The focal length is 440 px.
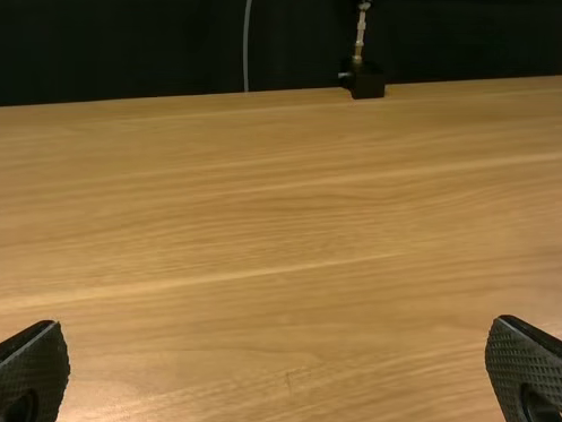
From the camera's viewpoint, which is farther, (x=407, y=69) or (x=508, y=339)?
(x=407, y=69)

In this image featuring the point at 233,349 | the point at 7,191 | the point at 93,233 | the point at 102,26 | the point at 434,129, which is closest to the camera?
the point at 233,349

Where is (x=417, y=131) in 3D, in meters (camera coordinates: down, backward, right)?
(-0.093, -0.516, 0.160)

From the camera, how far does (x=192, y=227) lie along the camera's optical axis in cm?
35.6

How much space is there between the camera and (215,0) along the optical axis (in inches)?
23.63

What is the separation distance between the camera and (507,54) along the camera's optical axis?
76.2cm

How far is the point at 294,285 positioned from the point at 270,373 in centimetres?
7.1

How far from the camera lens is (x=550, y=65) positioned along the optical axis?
0.789 m

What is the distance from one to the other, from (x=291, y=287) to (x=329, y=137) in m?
0.237

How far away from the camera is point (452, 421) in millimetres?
236

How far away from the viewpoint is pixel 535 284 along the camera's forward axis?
1.051ft

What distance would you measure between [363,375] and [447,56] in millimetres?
647

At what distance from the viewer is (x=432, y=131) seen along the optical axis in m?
0.518

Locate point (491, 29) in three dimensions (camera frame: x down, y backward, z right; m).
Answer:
(-0.305, -0.732, 0.354)

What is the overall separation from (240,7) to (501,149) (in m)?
0.395

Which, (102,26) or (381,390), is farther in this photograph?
(102,26)

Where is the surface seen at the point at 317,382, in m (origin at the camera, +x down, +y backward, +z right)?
(0.095, -0.250, 0.020)

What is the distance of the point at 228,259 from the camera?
12.92 inches

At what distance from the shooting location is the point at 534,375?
0.230 ft

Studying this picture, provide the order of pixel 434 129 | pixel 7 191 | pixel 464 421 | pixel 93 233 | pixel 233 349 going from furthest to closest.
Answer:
pixel 434 129, pixel 7 191, pixel 93 233, pixel 233 349, pixel 464 421

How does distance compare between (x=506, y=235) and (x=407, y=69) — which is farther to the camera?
(x=407, y=69)

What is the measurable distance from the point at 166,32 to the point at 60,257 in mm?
405

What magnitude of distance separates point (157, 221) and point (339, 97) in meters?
0.336
